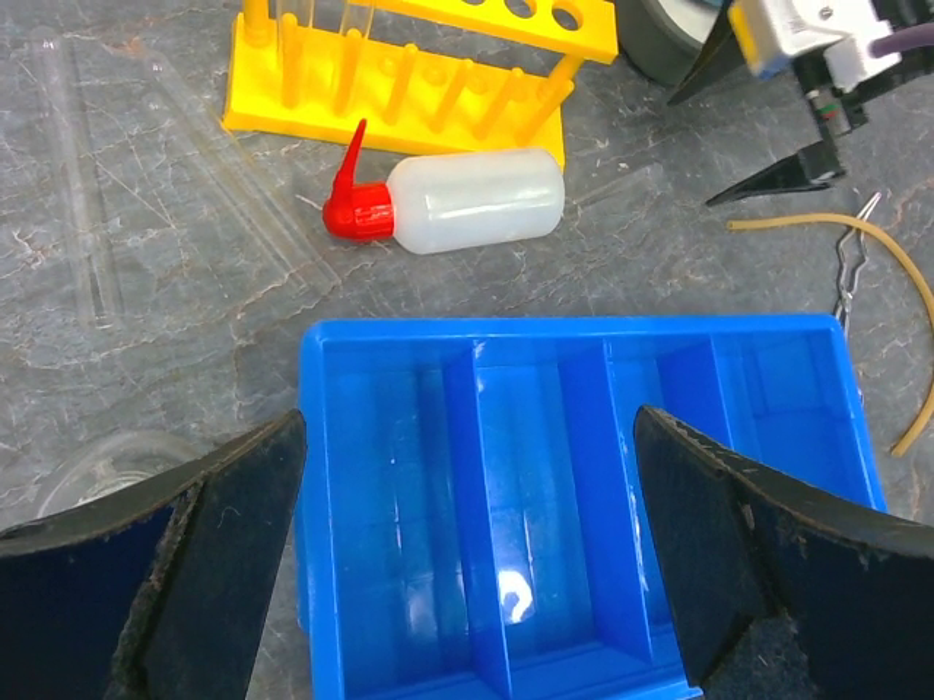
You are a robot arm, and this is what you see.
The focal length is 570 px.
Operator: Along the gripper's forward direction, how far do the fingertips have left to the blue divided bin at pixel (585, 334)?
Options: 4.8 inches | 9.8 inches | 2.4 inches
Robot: 4.8 inches
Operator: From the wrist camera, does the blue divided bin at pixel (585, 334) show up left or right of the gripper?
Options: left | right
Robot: right
